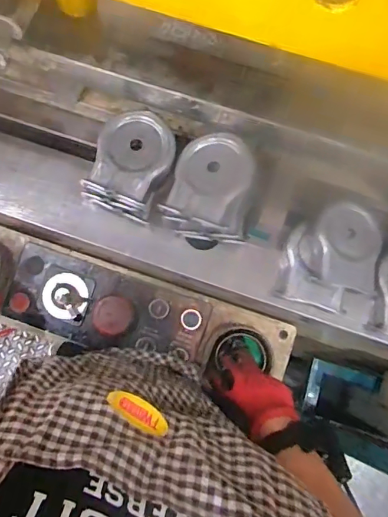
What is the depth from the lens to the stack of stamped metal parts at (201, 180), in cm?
60.9
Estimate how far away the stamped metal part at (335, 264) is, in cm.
62.7
